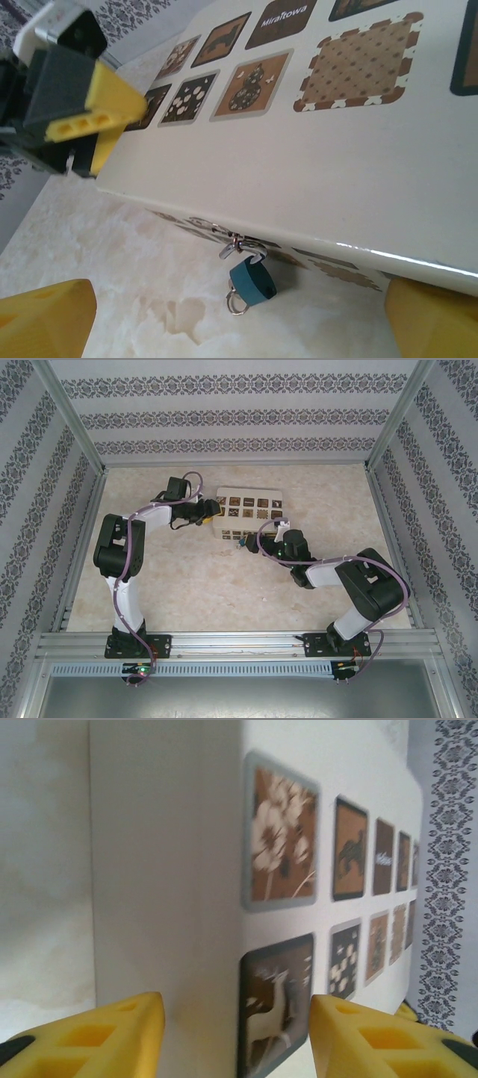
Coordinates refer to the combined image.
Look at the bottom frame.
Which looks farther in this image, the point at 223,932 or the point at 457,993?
the point at 457,993

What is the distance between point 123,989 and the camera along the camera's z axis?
0.113m

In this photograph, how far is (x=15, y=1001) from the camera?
0.352 ft

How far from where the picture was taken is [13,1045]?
61 mm

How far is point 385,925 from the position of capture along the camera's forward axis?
0.579ft

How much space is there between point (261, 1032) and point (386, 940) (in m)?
0.133

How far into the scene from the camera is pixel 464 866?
0.586 metres

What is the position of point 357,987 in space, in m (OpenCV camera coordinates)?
(0.061, 0.043, 0.144)

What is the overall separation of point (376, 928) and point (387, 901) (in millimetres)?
25

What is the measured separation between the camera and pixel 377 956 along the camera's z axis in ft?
0.551

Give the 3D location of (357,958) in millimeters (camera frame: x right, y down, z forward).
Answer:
(60, 28, 141)

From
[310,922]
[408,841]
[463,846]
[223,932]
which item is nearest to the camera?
[223,932]

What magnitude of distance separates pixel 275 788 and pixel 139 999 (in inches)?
2.77

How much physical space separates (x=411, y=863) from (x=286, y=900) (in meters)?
0.180

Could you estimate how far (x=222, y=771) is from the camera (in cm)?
7.4

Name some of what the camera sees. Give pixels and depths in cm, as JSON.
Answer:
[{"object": "box", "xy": [164, 869], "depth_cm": 9.1}]

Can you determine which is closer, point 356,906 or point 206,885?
point 206,885

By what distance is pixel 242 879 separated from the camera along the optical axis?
73mm
